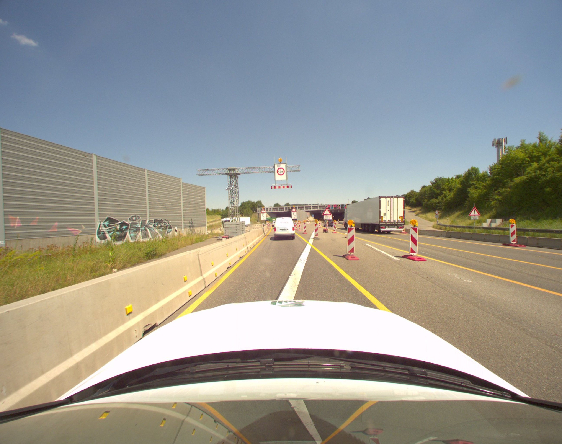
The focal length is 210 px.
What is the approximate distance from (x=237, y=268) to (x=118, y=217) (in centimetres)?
1282

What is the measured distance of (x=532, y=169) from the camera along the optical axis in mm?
24776

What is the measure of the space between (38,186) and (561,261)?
22.7 metres

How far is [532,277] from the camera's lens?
18.1ft

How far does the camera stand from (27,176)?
1022cm

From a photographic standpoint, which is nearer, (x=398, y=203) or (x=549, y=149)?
(x=398, y=203)

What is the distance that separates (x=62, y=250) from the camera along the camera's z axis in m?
10.4

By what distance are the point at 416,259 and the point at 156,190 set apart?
19.5 metres

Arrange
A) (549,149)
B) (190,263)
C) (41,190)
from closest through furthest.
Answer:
(190,263) < (41,190) < (549,149)

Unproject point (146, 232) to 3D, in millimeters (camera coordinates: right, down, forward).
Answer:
(-11265, 914, 17062)

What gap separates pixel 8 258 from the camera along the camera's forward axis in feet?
25.0

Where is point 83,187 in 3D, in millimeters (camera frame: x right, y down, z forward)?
(-12091, -1965, 12624)

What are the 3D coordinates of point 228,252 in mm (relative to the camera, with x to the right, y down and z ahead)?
(-2026, 1102, 7507)

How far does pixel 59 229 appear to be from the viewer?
11.4 m

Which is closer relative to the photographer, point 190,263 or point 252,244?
point 190,263

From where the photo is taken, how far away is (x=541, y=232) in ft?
52.8

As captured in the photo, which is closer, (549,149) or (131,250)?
(131,250)

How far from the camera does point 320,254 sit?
931cm

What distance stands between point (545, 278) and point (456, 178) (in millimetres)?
79523

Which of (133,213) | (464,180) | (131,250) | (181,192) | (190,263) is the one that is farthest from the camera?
(464,180)

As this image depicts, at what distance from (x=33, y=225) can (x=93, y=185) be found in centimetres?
366

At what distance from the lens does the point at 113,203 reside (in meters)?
14.5

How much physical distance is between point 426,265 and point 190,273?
7.28 meters
